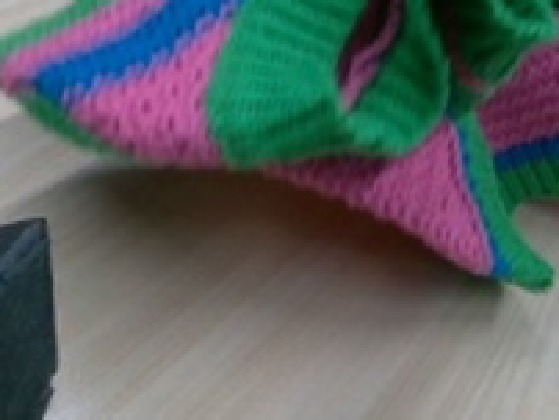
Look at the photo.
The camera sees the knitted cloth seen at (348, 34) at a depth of 143 mm.
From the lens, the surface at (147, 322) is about 175 mm away.
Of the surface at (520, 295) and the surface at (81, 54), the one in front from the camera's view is the surface at (81, 54).
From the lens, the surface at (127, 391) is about 161 mm away.
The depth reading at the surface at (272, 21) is 146 mm.
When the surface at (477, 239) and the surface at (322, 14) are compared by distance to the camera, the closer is the surface at (322, 14).
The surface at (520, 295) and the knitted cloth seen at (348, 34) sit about 104 mm from each other.
